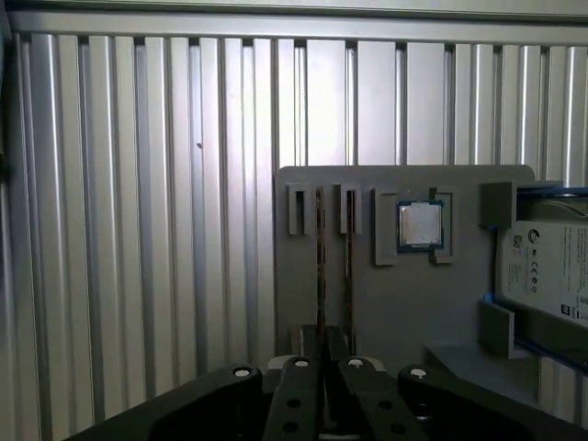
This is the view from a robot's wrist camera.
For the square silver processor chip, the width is 32 millimeters.
